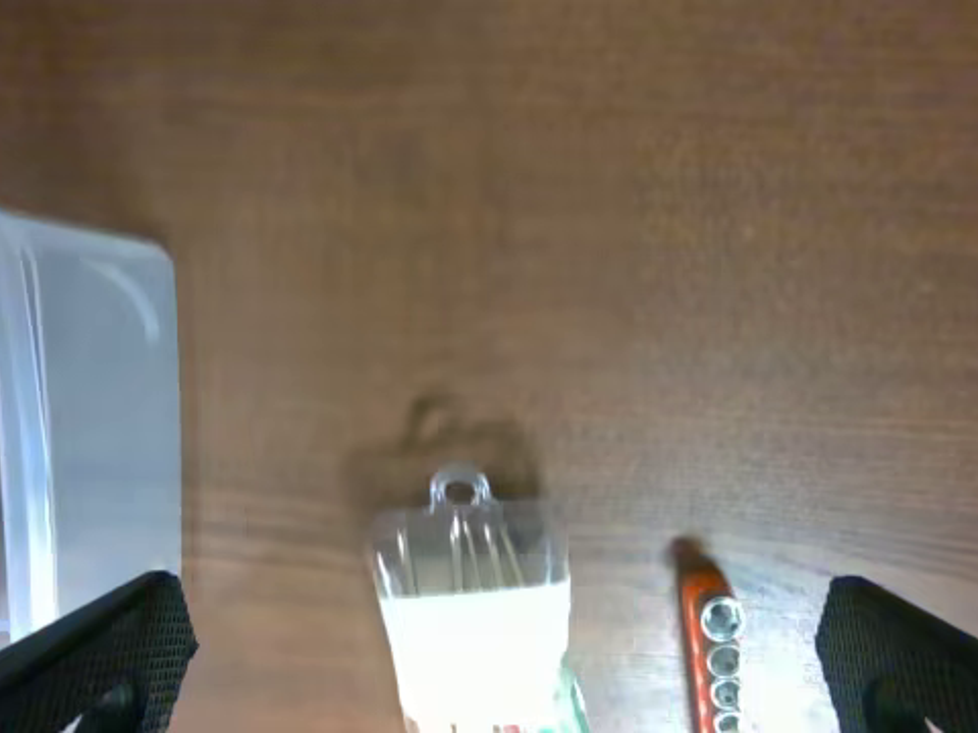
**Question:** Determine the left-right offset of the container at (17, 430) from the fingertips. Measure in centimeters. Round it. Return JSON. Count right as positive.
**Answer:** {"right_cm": -11}

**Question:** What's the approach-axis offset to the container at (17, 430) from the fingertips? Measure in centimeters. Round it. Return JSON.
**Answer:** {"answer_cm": 6}

